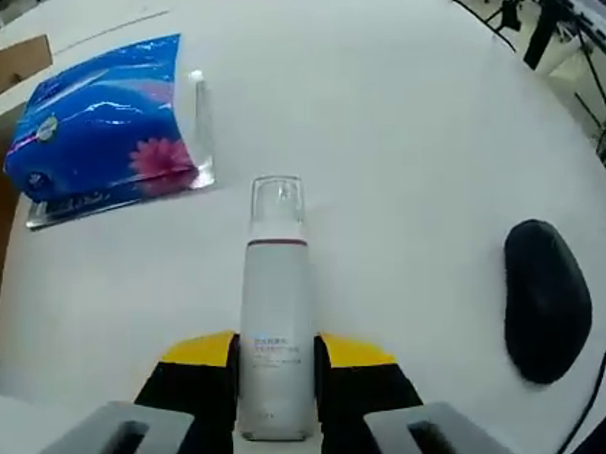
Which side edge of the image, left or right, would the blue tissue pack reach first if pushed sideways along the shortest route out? left
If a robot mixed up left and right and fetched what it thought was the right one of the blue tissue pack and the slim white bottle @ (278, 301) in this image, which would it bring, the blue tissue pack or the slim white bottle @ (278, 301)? the blue tissue pack
